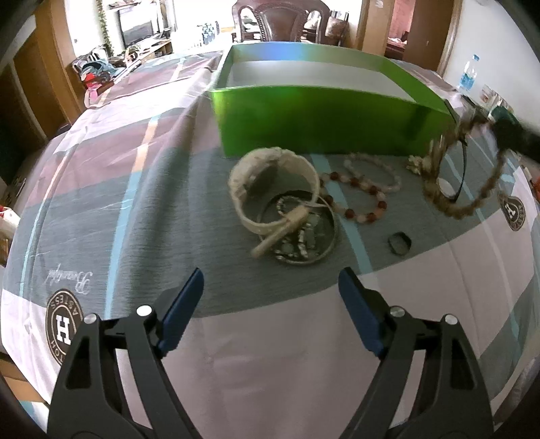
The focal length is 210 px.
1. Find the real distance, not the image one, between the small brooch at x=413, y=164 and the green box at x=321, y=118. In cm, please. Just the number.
12.0
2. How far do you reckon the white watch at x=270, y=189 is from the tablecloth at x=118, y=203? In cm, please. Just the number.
15.1
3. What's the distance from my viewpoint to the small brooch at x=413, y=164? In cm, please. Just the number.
18.4
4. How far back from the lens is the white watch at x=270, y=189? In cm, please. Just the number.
17.1
